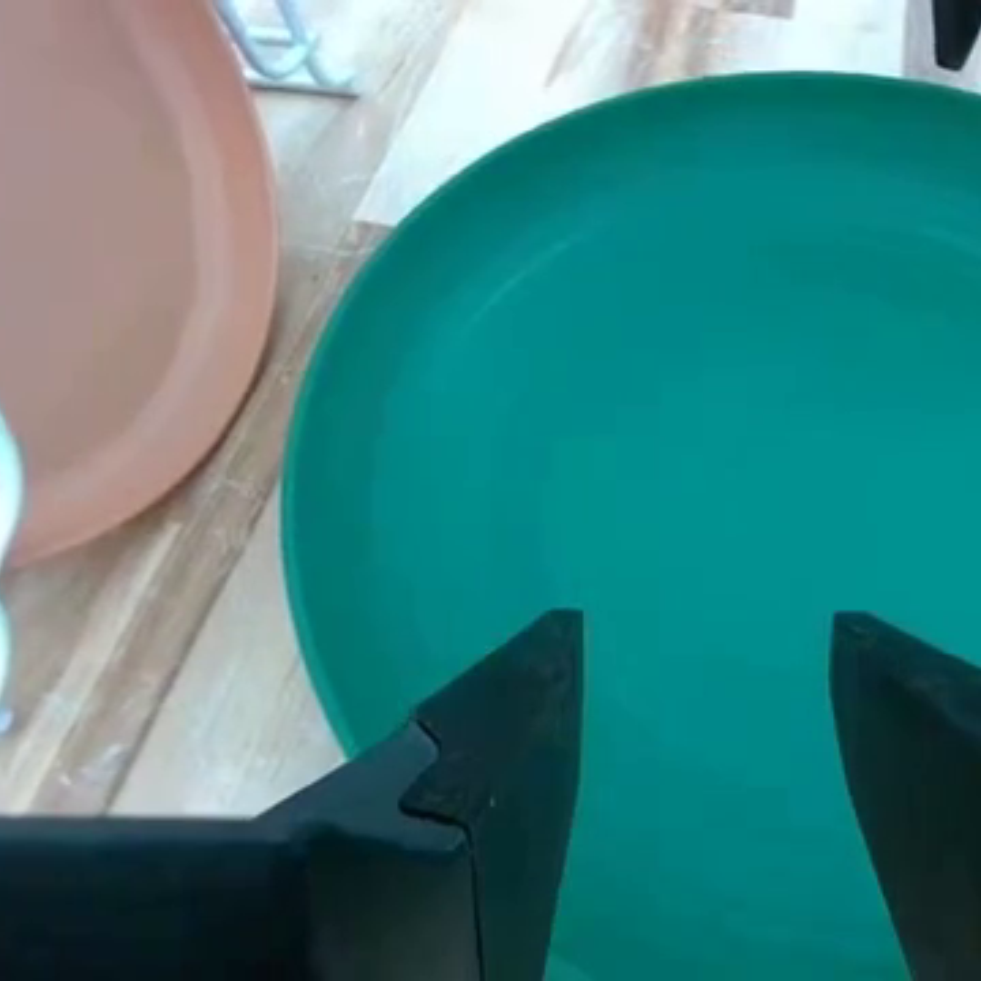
A person stands in front of the camera, facing it. Which of their hands, left or right, is farther from the terracotta plate @ (x=50, y=121)?
1: left
2: right
1
To move the green plate @ (x=813, y=350) off the picture by the shortest route, should it be slid right or left?
1: right
2: left
1
If a curtain were drawn across the photo starting from the right edge, would the green plate @ (x=813, y=350) be hidden before the centre is?
1: no
2: yes
2
Was the camera aimed too far right to have the terracotta plate @ (x=50, y=121) centred?
1: yes
2: no
1
